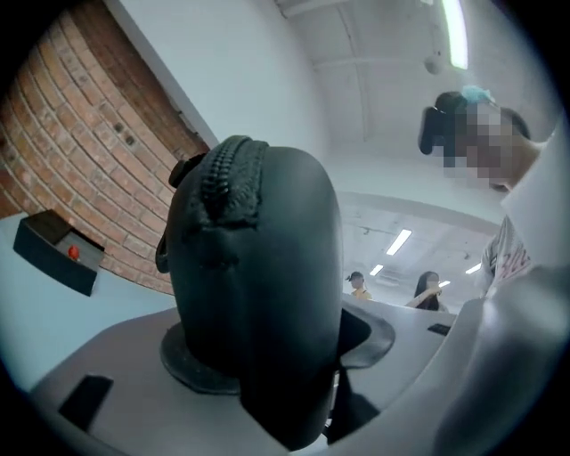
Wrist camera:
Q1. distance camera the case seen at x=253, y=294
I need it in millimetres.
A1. 51 mm

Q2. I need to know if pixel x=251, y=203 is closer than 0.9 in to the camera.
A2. No

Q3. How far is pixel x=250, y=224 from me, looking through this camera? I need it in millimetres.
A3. 53 mm

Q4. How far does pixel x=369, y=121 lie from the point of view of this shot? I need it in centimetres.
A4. 123.6 cm

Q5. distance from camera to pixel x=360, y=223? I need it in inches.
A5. 80.2 in

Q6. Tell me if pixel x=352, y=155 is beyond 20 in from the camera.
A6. Yes

